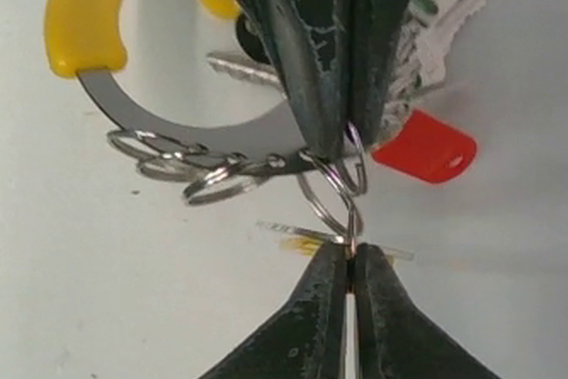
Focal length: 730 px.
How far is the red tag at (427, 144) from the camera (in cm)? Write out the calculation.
Real size ≈ 2.1 cm
Opposite edges: (412, 176), (440, 121)
Size in pixels = √((440 − 412)² + (176 − 121)²) = 62 px
Depth = focal length × real size ÷ size in pixels = 730 × 2.1 ÷ 62 = 24.7 cm
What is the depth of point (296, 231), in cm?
23.8
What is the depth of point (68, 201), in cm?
22.7
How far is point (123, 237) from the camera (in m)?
0.23
